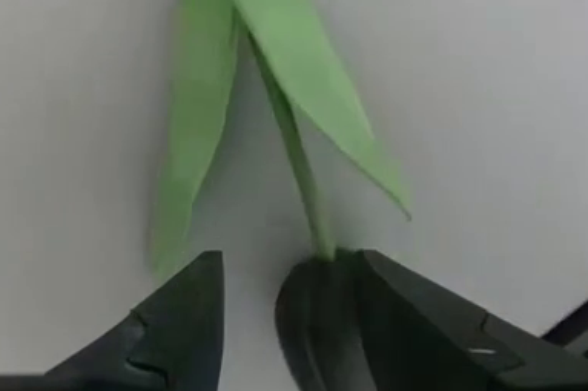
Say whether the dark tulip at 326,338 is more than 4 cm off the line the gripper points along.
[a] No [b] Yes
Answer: a
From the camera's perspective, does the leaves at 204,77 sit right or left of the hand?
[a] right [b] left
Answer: b
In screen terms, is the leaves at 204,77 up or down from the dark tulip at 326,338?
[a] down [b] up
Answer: b
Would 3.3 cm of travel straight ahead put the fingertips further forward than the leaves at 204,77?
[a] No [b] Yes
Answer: b
